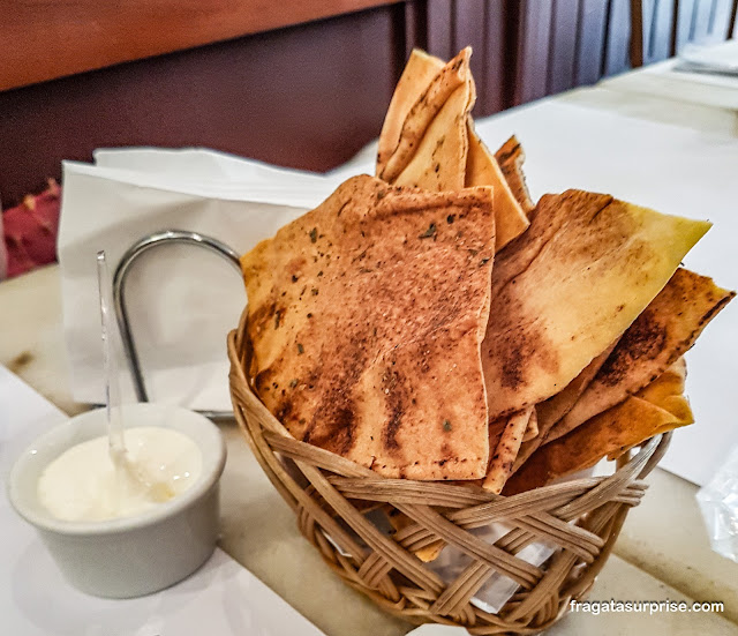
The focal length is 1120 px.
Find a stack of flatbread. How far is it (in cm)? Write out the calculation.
Position in the image: (471, 308)
Opposite edges: (246, 274), (692, 343)
Span in pixels = √((692 - 246)² + (343 - 274)²) = 451 px
Physical span ≈ 15.8 cm
Depth = focal length × physical span / span in pixels = 1120 × 15.8 / 451 = 39.2 cm
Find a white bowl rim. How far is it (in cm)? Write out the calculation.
Position in the image: (134, 519)
Opposite edges: (14, 506), (224, 462)
Span in pixels = √((224 - 14)² + (506 - 462)²) = 215 px
Physical span ≈ 7.6 cm
Depth = focal length × physical span / span in pixels = 1120 × 7.6 / 215 = 39.6 cm
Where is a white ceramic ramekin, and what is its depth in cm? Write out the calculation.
Position in the image: (137, 536)
Opposite edges: (22, 515), (218, 506)
Span in pixels = √((218 - 22)² + (515 - 506)²) = 196 px
Physical span ≈ 7.2 cm
Depth = focal length × physical span / span in pixels = 1120 × 7.2 / 196 = 41.1 cm
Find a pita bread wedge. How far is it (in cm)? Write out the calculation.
Position in the image: (379, 328)
Opposite edges: (359, 178), (398, 476)
Span in pixels = √((398 - 359)² + (476 - 178)²) = 301 px
Physical span ≈ 10.7 cm
Depth = focal length × physical span / span in pixels = 1120 × 10.7 / 301 = 39.8 cm
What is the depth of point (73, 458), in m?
0.427
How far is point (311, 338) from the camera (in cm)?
41.4
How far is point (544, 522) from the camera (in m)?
0.359
